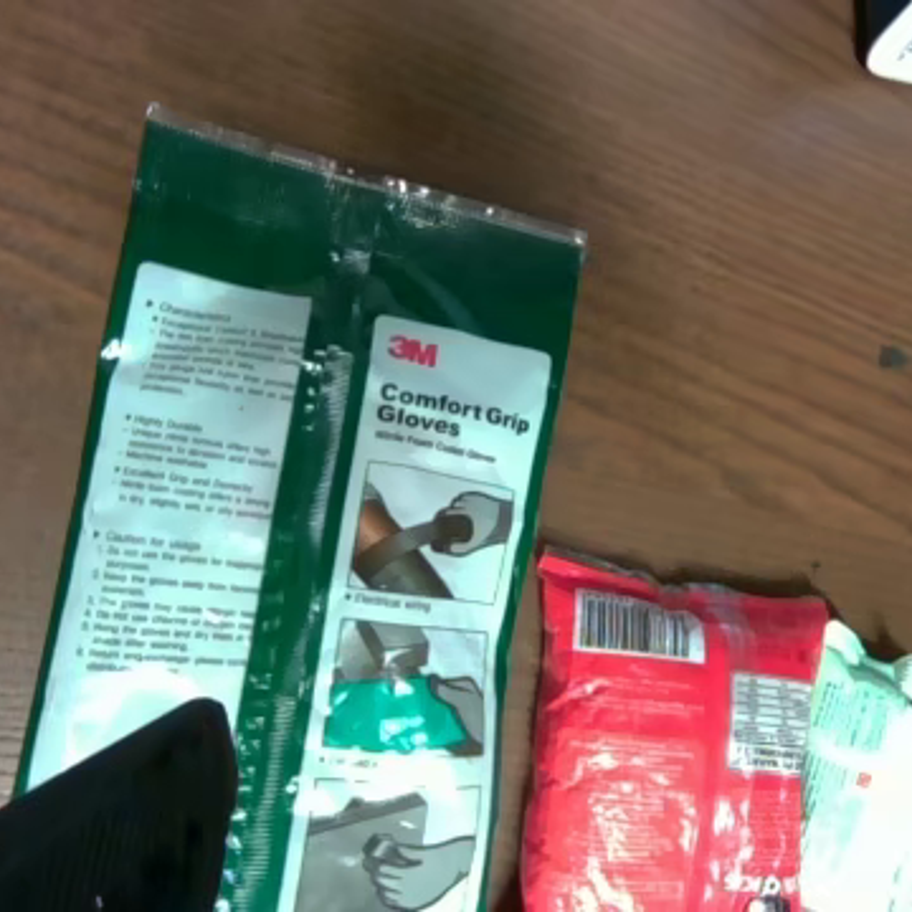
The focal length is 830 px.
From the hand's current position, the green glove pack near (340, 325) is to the left.
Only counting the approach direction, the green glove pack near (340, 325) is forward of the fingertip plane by 17.5 cm.
